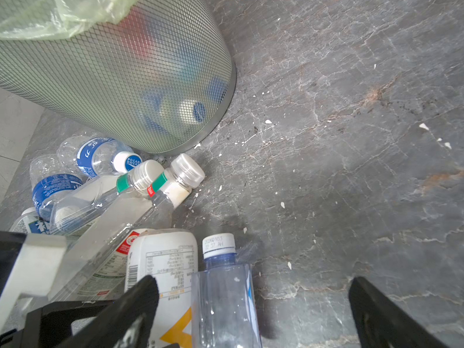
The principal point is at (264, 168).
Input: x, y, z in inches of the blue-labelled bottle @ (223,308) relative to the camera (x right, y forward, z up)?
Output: -1.0, 6.2, -4.0
